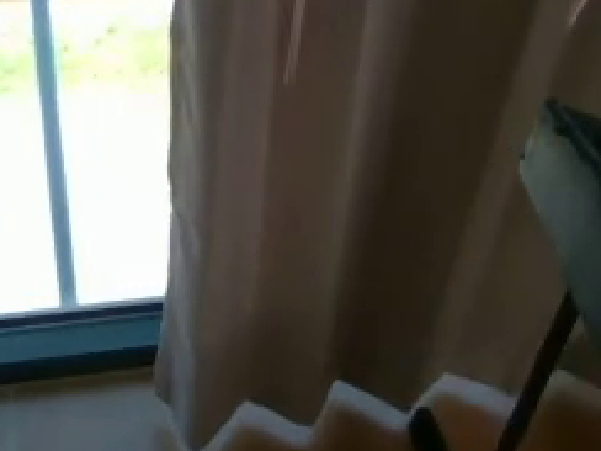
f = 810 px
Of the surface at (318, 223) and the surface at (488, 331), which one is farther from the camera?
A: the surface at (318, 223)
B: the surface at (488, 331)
B
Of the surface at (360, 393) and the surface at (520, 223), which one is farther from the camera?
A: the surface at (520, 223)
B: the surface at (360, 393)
B
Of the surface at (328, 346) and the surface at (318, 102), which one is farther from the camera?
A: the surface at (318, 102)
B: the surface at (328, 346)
B
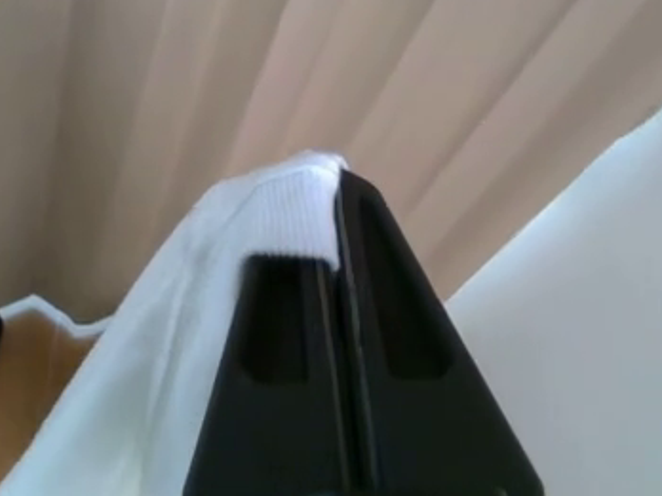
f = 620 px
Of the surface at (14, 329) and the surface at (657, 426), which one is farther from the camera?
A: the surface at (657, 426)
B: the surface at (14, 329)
B
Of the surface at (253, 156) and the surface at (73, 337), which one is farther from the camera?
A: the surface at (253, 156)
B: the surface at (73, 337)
B
